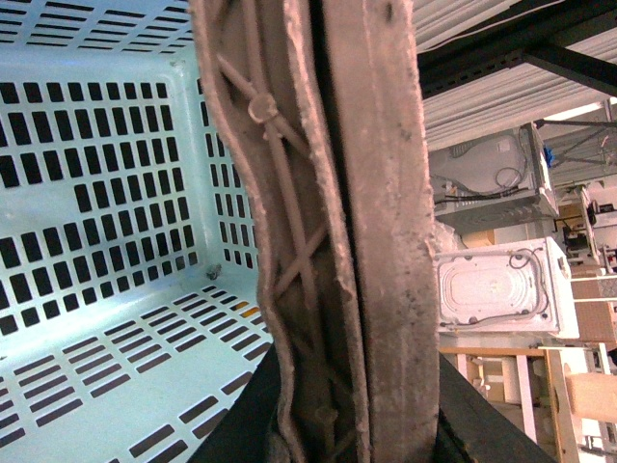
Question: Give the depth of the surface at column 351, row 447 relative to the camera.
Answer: 7.2 centimeters.

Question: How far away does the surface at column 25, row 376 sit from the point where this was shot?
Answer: 27.0 centimeters.

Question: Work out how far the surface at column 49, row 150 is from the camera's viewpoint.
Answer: 27.6 centimeters.

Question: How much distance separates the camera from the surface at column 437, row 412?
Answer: 6.8 centimeters.

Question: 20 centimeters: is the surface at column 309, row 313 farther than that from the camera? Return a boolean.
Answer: False

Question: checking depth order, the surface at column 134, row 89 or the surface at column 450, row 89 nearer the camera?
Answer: The surface at column 134, row 89.

